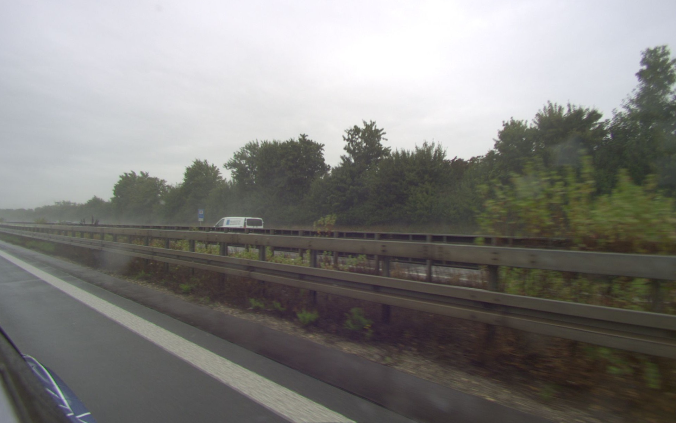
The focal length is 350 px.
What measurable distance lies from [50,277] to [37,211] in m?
7.33

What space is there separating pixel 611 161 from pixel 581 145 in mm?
2292

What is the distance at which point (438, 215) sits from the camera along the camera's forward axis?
29.7 m

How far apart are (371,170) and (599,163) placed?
20.0 meters

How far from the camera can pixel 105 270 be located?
34.4ft

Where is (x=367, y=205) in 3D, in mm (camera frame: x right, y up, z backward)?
(3466, 449, -35310)

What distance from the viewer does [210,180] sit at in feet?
196

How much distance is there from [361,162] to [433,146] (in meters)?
8.01

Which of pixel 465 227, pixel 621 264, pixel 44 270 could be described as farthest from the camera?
pixel 465 227

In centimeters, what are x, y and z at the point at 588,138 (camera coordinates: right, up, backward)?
(1705, 467, -2343)

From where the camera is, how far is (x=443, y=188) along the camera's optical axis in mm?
31978

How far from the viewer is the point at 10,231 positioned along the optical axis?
2847 centimetres

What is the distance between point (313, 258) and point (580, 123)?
994 inches

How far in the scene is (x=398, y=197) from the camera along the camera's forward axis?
108 feet

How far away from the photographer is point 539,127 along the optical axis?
27626 millimetres

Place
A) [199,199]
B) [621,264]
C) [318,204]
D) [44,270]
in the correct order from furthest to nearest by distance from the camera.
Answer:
1. [199,199]
2. [318,204]
3. [44,270]
4. [621,264]

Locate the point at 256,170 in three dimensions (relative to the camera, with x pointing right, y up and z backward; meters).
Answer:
(-10.61, 5.44, -49.17)

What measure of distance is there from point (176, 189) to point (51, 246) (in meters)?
59.6

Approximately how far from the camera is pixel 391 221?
33.0m

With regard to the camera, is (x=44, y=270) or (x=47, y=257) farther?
(x=47, y=257)

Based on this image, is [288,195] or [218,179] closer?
[288,195]

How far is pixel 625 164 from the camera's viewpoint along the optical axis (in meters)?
22.7

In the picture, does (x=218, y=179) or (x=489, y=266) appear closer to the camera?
(x=489, y=266)
